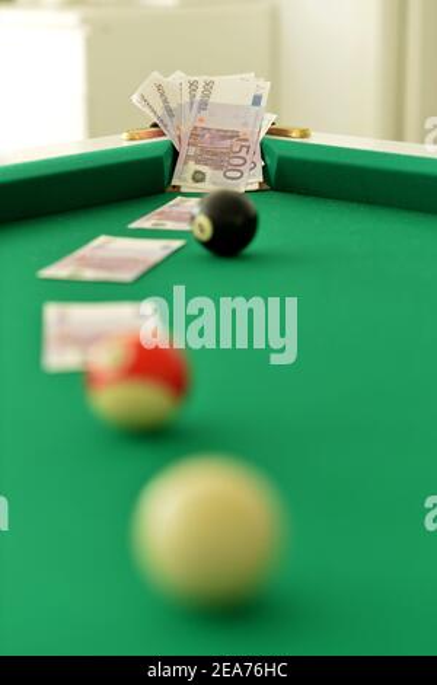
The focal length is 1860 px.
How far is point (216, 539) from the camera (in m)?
1.023
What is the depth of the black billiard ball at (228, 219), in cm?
157.9
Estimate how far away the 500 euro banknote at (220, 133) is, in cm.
191.8
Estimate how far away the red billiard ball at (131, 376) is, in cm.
119.6
